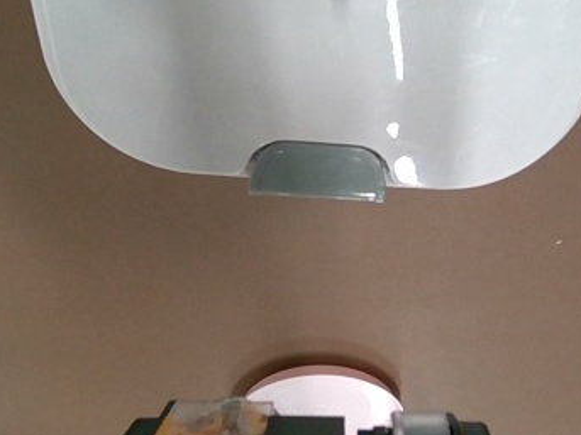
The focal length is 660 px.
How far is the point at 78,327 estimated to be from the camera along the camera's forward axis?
61.5 cm

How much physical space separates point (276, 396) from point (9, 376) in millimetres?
263

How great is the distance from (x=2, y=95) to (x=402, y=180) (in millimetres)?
295

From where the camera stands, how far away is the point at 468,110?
283 mm

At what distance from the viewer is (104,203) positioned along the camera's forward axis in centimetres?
51.8

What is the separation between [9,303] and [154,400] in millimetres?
181

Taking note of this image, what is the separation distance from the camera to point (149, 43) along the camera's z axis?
0.266m

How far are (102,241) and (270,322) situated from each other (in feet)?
0.543

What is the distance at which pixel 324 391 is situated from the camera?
64.3 centimetres

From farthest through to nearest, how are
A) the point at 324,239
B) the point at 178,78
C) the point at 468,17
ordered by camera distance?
the point at 324,239 > the point at 178,78 > the point at 468,17

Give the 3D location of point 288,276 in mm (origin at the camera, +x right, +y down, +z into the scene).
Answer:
(-1, 51, 567)

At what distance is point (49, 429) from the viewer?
727mm

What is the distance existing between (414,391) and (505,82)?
47.3 centimetres

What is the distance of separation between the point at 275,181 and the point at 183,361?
0.392 m

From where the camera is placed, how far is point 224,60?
10.63 inches

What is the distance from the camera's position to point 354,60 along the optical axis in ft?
0.880

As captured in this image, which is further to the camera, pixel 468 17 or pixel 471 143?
pixel 471 143

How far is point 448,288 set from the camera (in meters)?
0.574

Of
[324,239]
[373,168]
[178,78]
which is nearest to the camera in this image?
[178,78]

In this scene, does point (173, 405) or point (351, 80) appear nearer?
point (173, 405)

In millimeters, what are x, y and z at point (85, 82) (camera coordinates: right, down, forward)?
(-84, -56, 279)

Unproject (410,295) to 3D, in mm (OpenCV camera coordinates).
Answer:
(108, 70, 581)
